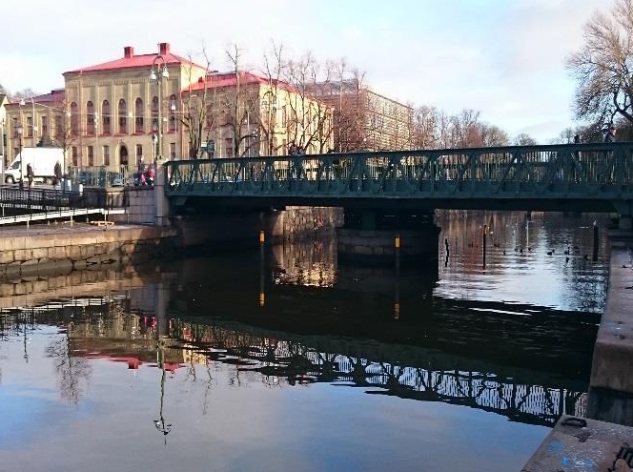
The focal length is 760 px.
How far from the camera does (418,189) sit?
33.8 metres

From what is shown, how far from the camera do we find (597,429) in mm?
7740

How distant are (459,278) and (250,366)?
19199 mm

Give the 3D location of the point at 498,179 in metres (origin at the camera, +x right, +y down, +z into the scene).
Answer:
(7.55, -2.33, 31.81)

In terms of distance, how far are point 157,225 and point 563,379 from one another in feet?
97.3

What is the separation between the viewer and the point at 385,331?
21575 mm

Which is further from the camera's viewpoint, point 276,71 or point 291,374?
point 276,71

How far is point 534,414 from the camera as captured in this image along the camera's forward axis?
42.6 feet

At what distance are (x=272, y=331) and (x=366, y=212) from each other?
21.0 m

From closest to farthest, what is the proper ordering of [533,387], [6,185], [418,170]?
[533,387] < [418,170] < [6,185]

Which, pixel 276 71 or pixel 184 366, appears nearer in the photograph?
pixel 184 366

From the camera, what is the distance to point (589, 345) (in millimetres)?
18889

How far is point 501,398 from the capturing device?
14070mm

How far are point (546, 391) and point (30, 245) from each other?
24732 millimetres

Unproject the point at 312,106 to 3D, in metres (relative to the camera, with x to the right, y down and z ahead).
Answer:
(-0.34, -10.48, 62.32)

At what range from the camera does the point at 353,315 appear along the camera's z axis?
80.0 feet

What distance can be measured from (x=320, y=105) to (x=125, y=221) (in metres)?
22.9

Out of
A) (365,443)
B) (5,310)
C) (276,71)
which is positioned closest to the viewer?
(365,443)

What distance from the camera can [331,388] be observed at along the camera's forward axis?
48.6 ft

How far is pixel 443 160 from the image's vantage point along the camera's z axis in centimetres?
3376

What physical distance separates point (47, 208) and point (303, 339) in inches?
1112

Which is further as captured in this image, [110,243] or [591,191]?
[110,243]

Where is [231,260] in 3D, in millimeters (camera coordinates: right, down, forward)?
(-4678, 1365, 41774)
